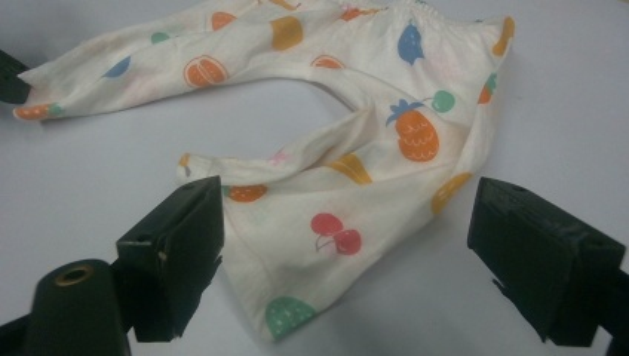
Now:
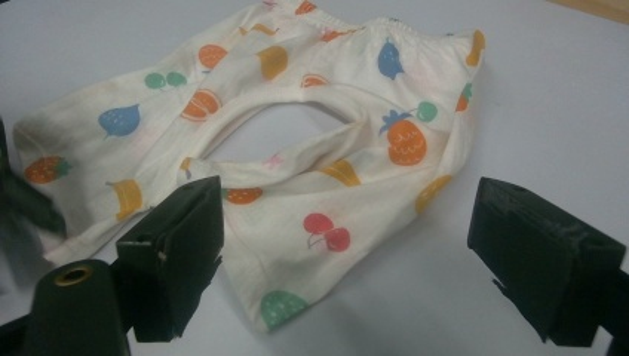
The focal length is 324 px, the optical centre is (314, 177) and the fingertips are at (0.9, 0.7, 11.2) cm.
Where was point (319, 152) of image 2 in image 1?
[326, 144]
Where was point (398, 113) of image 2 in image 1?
[408, 102]
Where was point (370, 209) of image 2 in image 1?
[382, 210]
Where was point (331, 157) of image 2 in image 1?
[338, 151]
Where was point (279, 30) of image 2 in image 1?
[300, 6]
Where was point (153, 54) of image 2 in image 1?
[163, 8]
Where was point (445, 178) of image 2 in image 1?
[464, 176]
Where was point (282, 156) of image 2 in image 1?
[287, 151]
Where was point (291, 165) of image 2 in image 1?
[297, 160]
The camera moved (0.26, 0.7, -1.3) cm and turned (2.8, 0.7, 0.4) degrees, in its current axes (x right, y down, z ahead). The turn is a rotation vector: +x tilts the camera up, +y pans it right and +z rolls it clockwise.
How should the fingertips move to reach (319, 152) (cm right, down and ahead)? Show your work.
Match in image 1: (326, 144)
Lens distortion: small
Without the rotation = (326, 144) rotated by (-2.8, -0.7, -0.4) degrees = (322, 160)
Disparity in y = 160 - 152 = 8 px, too small to triangulate
Depth by eye ≈ 18.5 cm
Right of the camera = (x - centre x) · depth / focal length = (319 - 314) · 18.5 / 324 = 0.3 cm
Down from the camera = (y - centre y) · depth / focal length = (152 - 177) · 18.5 / 324 = -1.4 cm
Offset = (right, down, depth) - fingertips = (0.3, -1.4, 18.5) - (0.9, 0.7, 11.2) = (-0.6, -2.1, 7.3) cm
Between the fingers? no
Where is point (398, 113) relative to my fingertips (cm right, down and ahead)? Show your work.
Match in image 1: (408, 102)
Lens distortion: small
Without the rotation = (408, 102) rotated by (-2.8, -0.7, -0.4) degrees = (402, 118)
Disparity in y = 118 - 113 = 5 px, too small to triangulate
Depth by eye ≈ 21.3 cm
Right of the camera = (x - centre x) · depth / focal length = (398 - 314) · 21.3 / 324 = 5.5 cm
Down from the camera = (y - centre y) · depth / focal length = (113 - 177) · 21.3 / 324 = -4.2 cm
Offset = (right, down, depth) - fingertips = (5.5, -4.2, 21.3) - (0.9, 0.7, 11.2) = (4.6, -4.9, 10.1) cm
Between the fingers? no
